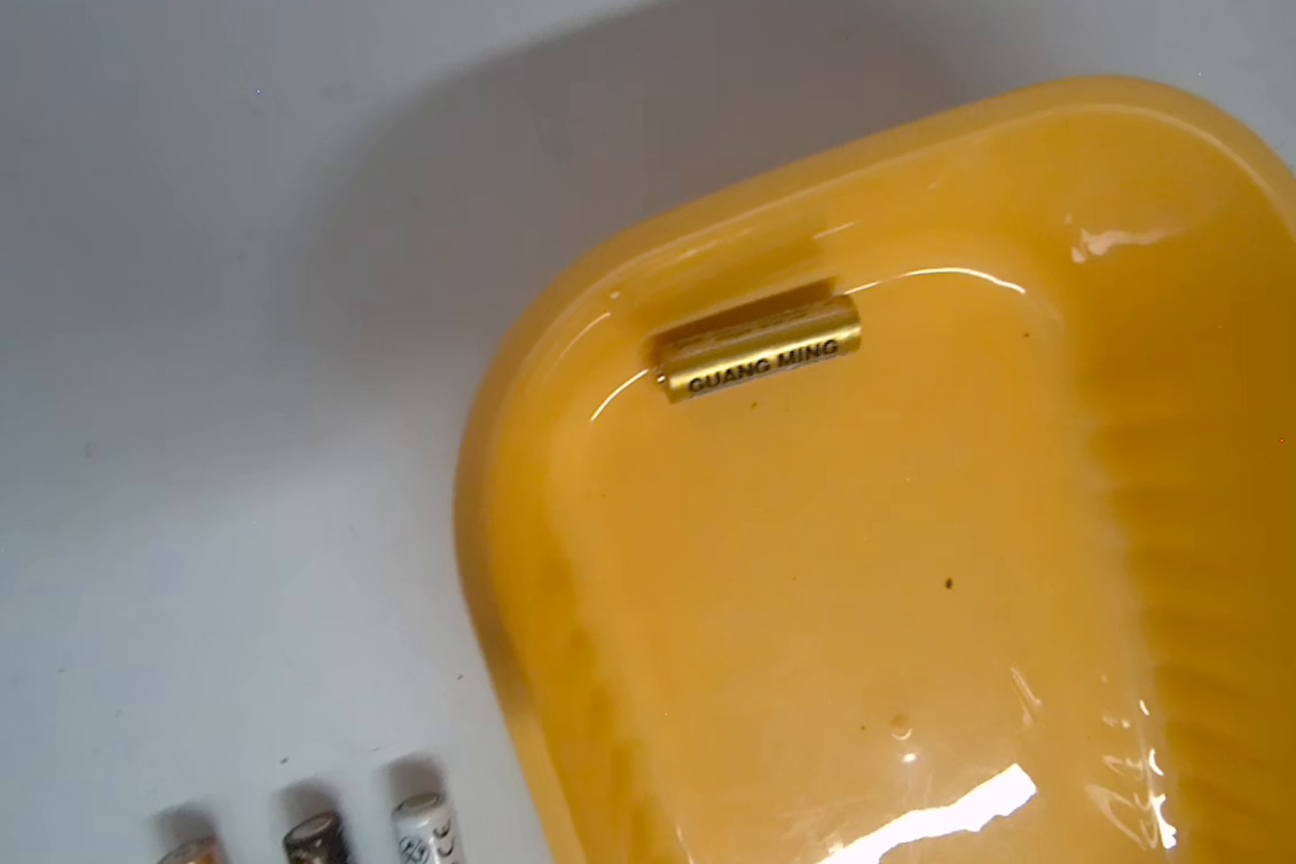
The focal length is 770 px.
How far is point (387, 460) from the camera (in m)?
0.19
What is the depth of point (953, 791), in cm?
21.0
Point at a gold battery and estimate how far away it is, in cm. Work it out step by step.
Location: (729, 355)
Edges: (657, 371), (859, 316)
Size in the image = sqrt((859 - 657)^2 + (371 - 316)^2) = 209 px
Actual size: about 4.9 cm
Depth = focal length * actual size / size in the image = 770 * 4.9 / 209 = 18.1 cm
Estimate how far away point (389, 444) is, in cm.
19.0
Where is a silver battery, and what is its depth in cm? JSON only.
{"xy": [431, 851], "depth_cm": 18.9}
